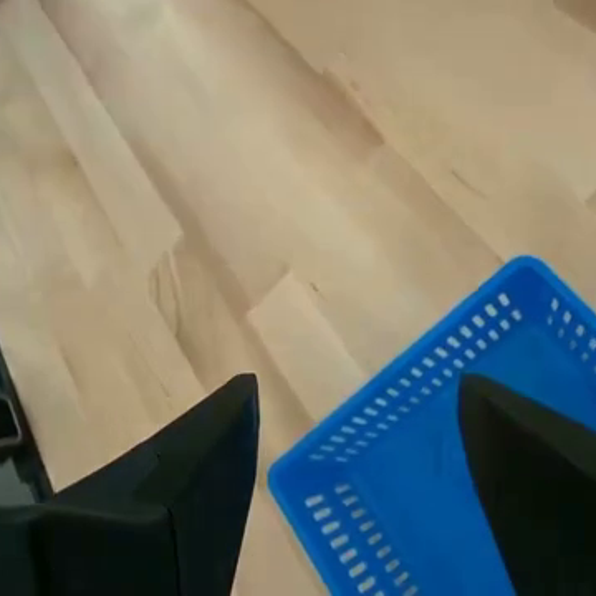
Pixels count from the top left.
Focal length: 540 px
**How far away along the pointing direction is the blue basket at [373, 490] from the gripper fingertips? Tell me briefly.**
Still 13.2 cm.

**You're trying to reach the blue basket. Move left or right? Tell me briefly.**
For the blue basket, it's right.

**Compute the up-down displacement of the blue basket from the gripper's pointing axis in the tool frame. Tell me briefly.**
Go 13.5 cm down.

